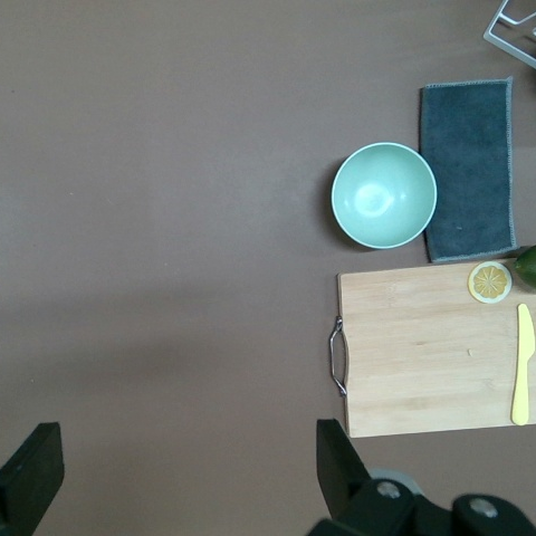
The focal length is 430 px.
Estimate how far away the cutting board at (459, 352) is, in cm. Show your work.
True size ≈ 23.7 cm
Opposite edges: (453, 263), (465, 428)
Size in pixels = √((465 − 453)² + (428 − 263)²) = 165 px
Depth = focal length × true size / size in pixels = 430 × 23.7 / 165 = 61.8 cm
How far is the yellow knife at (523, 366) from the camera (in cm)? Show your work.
True size ≈ 16.7 cm
Opposite edges: (520, 424), (527, 307)
Size in pixels = √((527 − 520)² + (424 − 307)²) = 117 px
Depth = focal length × true size / size in pixels = 430 × 16.7 / 117 = 61.4 cm
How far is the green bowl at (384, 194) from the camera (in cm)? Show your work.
True size ≈ 13.5 cm
Opposite edges: (384, 142), (384, 248)
Size in pixels = 248 − 142 = 106 px
Depth = focal length × true size / size in pixels = 430 × 13.5 / 106 = 54.8 cm
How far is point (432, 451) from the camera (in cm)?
61.9
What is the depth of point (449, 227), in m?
0.594
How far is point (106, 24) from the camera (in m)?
0.584
